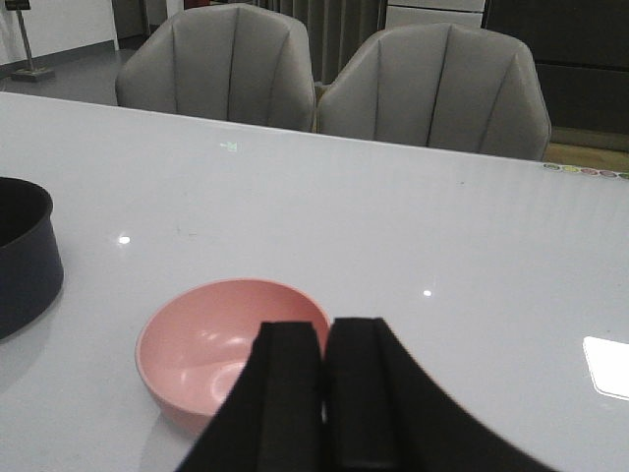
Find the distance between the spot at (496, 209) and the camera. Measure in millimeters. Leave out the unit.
616

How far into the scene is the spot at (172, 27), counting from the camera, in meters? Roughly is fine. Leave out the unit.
1.08

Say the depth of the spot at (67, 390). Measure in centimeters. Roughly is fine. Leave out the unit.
36

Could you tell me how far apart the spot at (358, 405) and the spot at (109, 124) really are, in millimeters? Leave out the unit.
914

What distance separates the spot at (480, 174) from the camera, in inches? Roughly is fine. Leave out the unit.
28

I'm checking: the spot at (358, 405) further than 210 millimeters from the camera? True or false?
False

